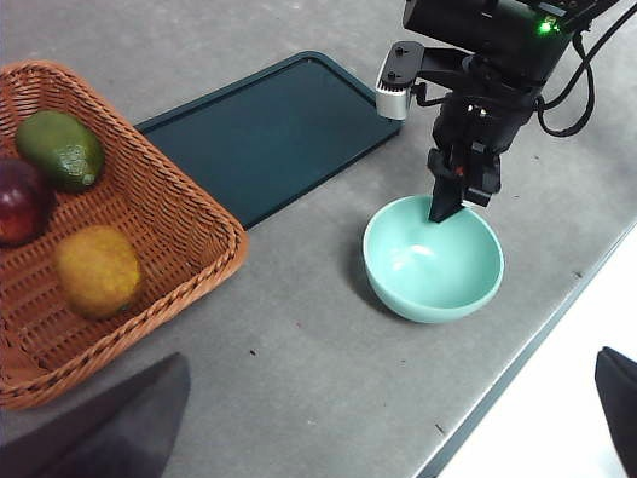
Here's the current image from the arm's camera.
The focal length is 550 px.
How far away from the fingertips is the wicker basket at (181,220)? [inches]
14.8 inches.

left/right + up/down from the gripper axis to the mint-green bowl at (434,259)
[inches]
Right: 1.4 inches, then down: 5.1 inches.

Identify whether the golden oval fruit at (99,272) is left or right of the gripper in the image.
Left.

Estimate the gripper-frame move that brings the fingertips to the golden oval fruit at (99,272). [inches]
Left: 8.3 inches, then down: 3.7 inches, then forward: 10.0 inches.

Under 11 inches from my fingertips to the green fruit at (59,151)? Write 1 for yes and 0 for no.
0

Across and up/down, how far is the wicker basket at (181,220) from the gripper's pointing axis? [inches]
Left: 6.9 inches, then down: 3.1 inches.

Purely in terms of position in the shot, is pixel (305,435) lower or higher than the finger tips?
Lower.

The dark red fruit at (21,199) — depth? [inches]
16.3 inches.

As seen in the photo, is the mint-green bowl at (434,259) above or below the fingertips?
Above.

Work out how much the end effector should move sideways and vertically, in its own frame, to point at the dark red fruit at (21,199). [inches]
Left: 11.1 inches, then down: 2.0 inches.

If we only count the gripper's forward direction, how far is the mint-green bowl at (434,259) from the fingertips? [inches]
14.2 inches.

